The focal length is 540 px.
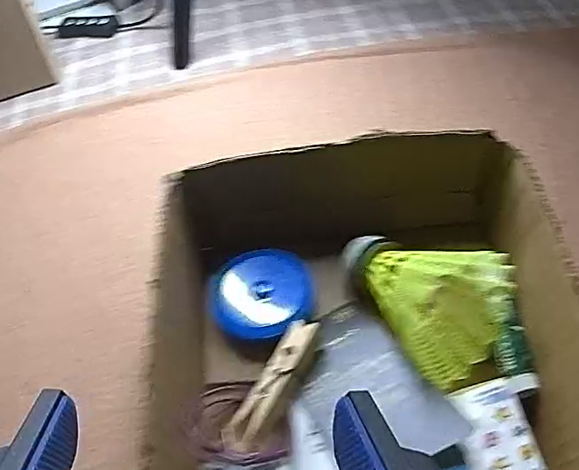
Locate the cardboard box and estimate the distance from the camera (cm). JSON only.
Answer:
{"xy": [563, 319], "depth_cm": 21.2}

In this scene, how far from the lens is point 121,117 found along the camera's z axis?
0.385 m

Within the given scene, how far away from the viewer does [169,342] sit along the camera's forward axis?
20.9 centimetres

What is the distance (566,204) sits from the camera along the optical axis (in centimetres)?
29.8

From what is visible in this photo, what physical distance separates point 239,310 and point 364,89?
0.196 meters

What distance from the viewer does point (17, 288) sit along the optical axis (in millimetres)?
305

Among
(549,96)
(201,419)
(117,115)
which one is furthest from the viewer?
(117,115)

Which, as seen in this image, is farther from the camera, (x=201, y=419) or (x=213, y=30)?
(x=213, y=30)

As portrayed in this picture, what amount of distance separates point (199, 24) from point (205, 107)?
0.405 ft

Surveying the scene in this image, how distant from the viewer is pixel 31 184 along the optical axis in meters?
0.356

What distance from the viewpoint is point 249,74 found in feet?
1.296

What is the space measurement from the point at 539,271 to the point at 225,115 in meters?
0.234

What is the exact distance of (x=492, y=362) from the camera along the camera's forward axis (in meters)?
0.235

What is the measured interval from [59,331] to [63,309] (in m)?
0.014

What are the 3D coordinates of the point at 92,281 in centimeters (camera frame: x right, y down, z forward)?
(-11.5, 2.7, 30.3)

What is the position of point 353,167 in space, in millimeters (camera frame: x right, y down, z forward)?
(32, -33, 268)

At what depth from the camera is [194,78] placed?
403mm

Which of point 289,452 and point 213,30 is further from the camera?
point 213,30
